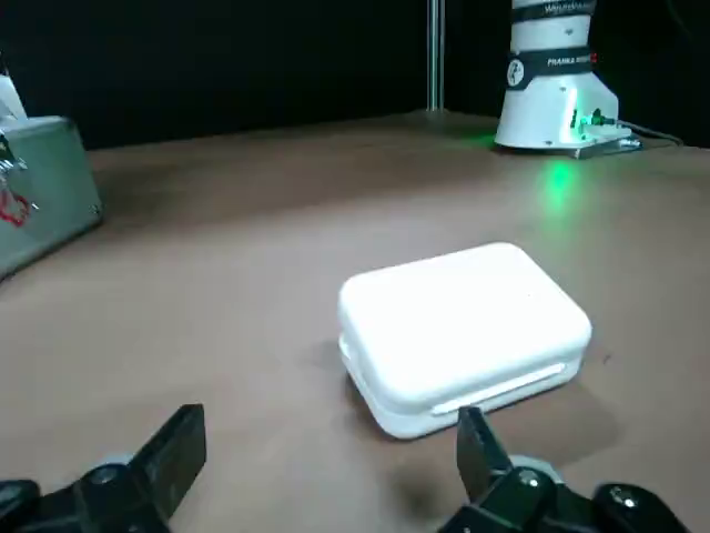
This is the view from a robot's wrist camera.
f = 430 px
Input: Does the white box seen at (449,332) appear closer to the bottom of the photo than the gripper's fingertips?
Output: no
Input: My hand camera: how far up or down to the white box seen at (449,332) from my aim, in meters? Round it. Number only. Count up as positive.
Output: 0.02
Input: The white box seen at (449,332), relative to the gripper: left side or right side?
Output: right
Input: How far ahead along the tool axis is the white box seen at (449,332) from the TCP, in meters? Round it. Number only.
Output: 0.04
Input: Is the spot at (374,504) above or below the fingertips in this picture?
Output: below
